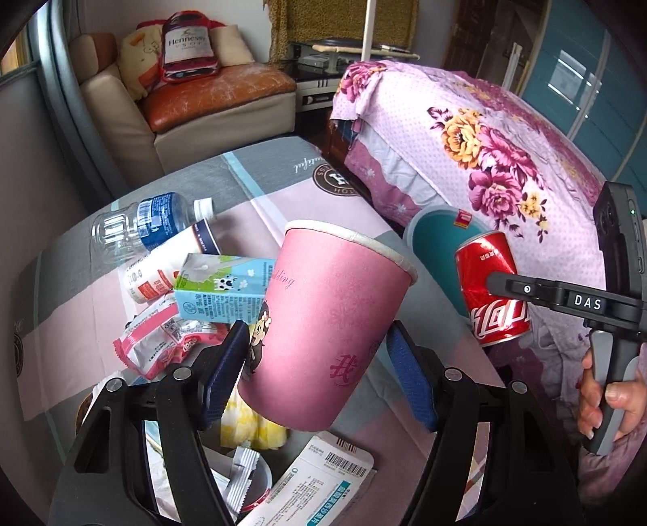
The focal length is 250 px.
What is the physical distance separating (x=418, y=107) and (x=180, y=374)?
2.062ft

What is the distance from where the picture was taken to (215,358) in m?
0.08

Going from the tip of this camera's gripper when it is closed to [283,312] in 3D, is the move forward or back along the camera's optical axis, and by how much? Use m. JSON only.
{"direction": "back", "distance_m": 0.033}

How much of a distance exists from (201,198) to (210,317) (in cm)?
19.7

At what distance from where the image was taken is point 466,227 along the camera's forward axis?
0.43 m

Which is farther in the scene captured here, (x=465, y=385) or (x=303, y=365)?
(x=303, y=365)

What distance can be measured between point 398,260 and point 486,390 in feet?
0.20

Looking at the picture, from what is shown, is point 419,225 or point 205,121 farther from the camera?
point 205,121

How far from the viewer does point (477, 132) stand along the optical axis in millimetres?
394

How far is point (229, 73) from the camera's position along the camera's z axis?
0.84 m

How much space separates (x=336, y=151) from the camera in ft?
2.83

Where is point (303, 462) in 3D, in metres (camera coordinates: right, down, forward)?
(-0.010, 0.158, 0.150)

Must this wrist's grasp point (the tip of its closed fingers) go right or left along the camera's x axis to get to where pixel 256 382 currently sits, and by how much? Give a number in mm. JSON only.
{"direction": "left", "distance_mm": 26}

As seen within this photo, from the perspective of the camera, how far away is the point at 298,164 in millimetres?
363

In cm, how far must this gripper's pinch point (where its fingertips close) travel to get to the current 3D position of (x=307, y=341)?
3.9

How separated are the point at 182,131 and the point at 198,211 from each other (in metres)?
0.77

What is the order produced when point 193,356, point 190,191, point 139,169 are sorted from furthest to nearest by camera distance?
point 139,169 > point 190,191 > point 193,356

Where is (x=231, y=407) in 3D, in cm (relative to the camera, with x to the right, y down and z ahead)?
(-7.3, 12.5, 18.0)

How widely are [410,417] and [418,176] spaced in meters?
0.56

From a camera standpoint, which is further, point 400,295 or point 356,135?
point 356,135

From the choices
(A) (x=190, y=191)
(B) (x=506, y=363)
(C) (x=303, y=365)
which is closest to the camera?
(C) (x=303, y=365)

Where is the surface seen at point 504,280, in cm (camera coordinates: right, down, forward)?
(14.9, 1.4, 15.6)

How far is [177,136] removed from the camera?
0.75 m

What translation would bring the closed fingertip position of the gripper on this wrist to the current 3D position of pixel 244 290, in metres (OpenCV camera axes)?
(-0.055, -0.013, 0.056)

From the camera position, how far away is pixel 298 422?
0.09 m

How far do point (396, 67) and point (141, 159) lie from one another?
935mm

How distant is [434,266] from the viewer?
0.54 meters
